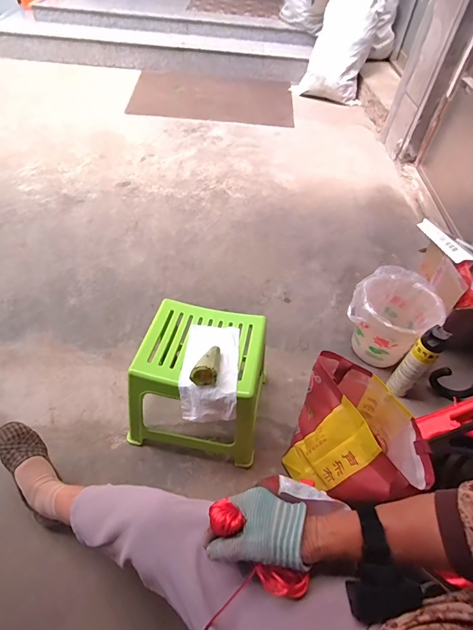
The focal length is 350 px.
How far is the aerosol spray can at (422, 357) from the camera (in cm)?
100.1
